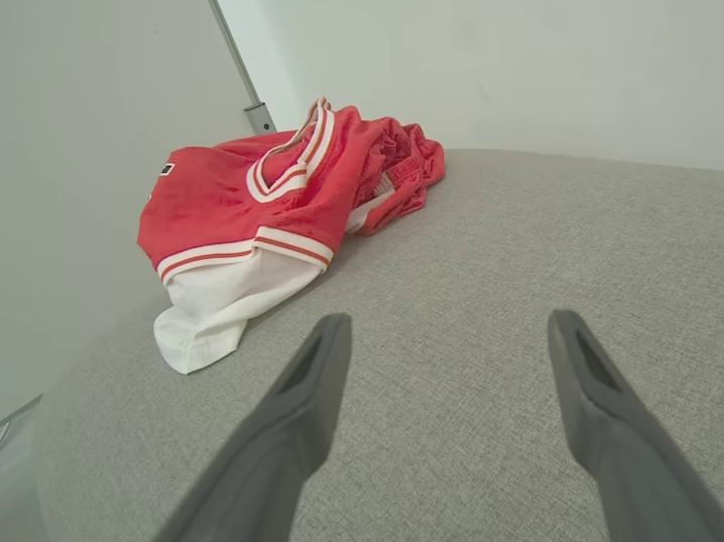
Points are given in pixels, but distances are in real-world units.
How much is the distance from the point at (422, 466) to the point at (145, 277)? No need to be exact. My estimate is 94 cm.
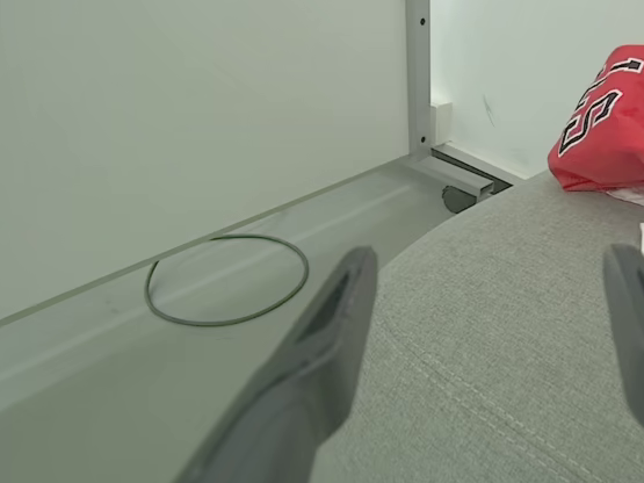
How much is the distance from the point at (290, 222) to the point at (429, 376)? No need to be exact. My estimate is 78 cm.
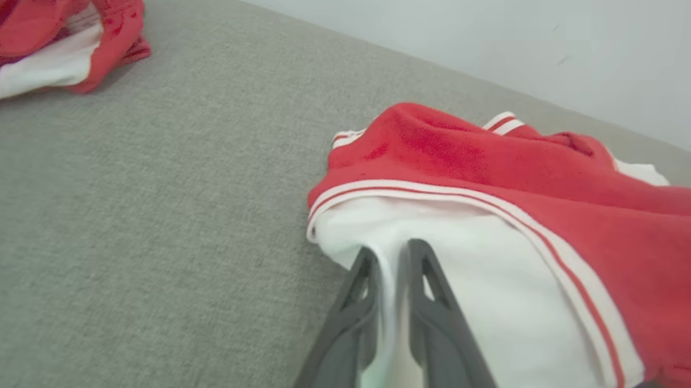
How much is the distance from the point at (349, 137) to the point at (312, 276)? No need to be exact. My estimate is 9 cm.
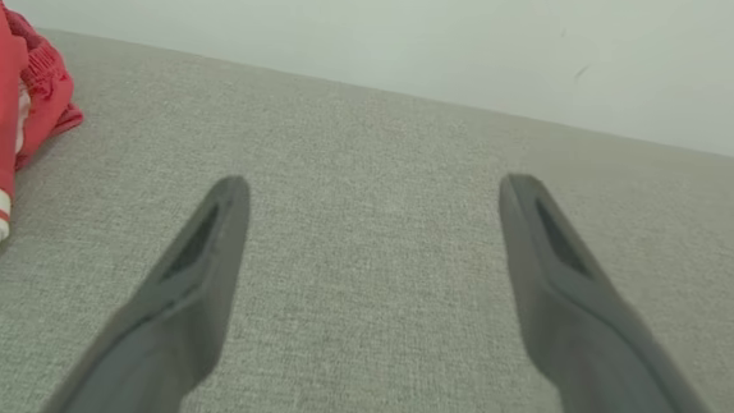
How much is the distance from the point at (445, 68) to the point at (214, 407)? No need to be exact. My estimate is 51 cm.
